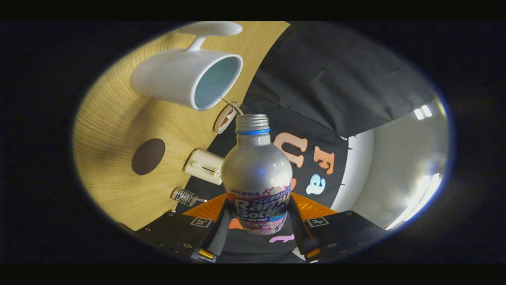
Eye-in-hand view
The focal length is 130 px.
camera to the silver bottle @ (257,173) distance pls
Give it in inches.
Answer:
about 3.6 in
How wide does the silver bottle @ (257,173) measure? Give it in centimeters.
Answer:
about 5.9 cm
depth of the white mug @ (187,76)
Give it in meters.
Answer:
about 0.066 m
